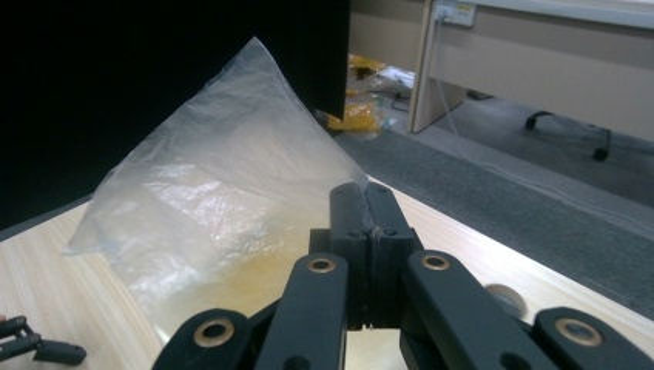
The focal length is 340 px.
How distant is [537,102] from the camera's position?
1394 millimetres

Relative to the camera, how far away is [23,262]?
437 millimetres

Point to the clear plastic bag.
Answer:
[224,201]

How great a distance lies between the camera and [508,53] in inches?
54.22

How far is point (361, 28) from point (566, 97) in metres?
1.045

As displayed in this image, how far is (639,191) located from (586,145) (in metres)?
0.366

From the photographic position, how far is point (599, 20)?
112.0 cm

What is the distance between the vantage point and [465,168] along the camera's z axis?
63.55 inches

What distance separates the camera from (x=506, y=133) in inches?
73.09

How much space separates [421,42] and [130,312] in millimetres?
1610

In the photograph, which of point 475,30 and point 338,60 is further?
point 338,60

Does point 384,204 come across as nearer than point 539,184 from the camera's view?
Yes

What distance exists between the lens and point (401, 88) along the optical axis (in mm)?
2261

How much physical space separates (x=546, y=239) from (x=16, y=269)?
1.504 m

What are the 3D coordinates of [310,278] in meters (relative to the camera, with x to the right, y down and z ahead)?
(-0.003, 0.019, 0.067)

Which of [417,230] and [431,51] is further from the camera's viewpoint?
[431,51]

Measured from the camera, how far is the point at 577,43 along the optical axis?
1203 millimetres

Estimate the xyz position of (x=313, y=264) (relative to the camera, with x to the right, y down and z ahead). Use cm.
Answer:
(-0.3, 1.7, 7.2)
